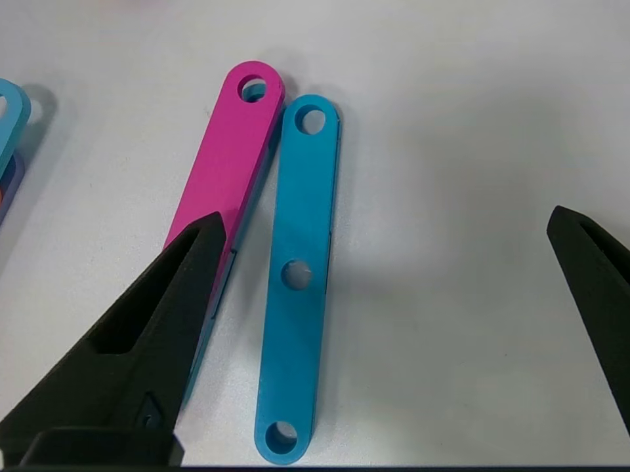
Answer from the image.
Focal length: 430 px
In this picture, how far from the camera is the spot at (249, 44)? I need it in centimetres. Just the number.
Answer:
15.4
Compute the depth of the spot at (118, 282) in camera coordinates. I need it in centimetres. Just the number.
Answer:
15.4
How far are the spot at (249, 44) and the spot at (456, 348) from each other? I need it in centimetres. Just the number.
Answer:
12.6
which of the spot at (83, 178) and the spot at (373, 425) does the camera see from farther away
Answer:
spot at (83, 178)
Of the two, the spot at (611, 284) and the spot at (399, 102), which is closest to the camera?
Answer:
spot at (611, 284)
